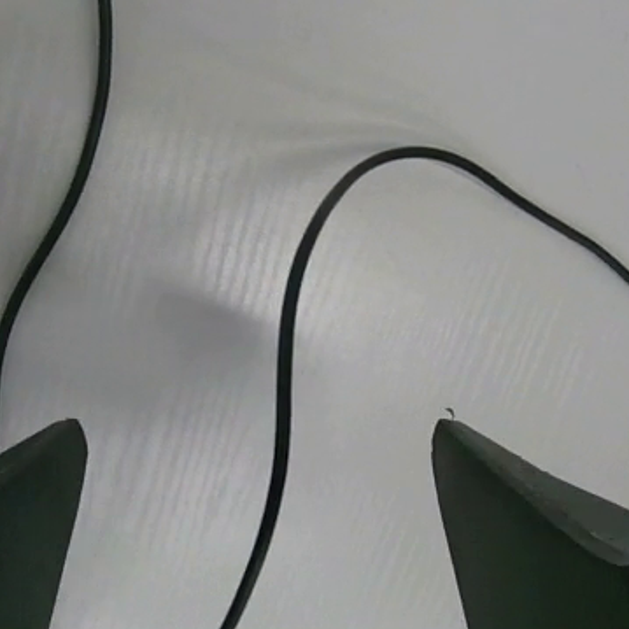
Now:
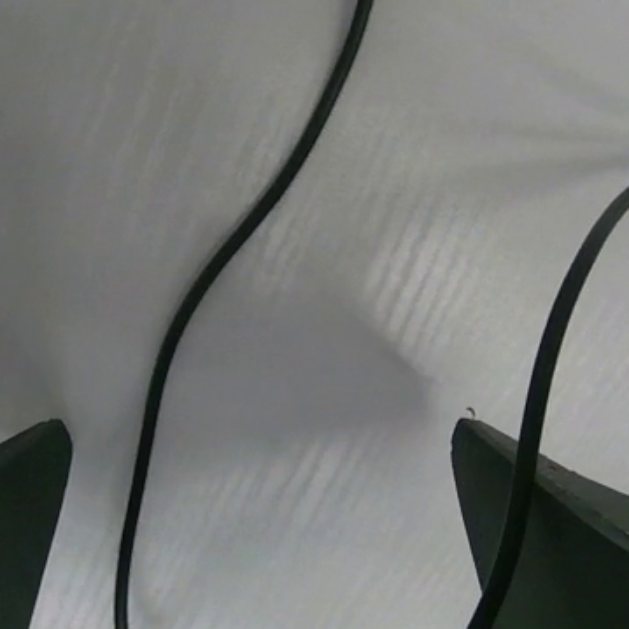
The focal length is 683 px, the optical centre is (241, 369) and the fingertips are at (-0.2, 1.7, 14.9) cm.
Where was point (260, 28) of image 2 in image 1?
[26, 89]
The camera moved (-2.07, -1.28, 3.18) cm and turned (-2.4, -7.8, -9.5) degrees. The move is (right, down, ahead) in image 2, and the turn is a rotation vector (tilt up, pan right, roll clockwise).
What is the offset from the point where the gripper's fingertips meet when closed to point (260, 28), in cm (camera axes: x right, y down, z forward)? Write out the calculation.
In image 1: (26, 89)
Lens distortion: small
Without the rotation = (26, 89) rotated by (2.4, 7.8, 9.5) degrees = (171, 40)
Disparity in x = 171 - 260 = -89 px
Pixels from centre = 171 - 241 = -70 px
Depth = (focal length × move right - pixels from centre × move ahead) / disparity = (683 × (-2.07) - (-70) × 3.18) / (-89) = (-1413.81 - (-222.6)) / (-89) = -1191.21 / (-89) = 13.4 cm
Right of the camera = (x - centre x) × depth / focal length = (260 - 241) × 13.4 / 683 = 0.4 cm
Down from the camera = (y - centre y) × depth / focal length = (28 - 369) × 13.4 / 683 = -6.7 cm
From the fingertips = (right, down, depth) - fingertips = (0.4, -6.7, 13.4) - (-0.2, 1.7, 14.9) = (0.6, -8.4, -1.5) cm
Between the fingers? no
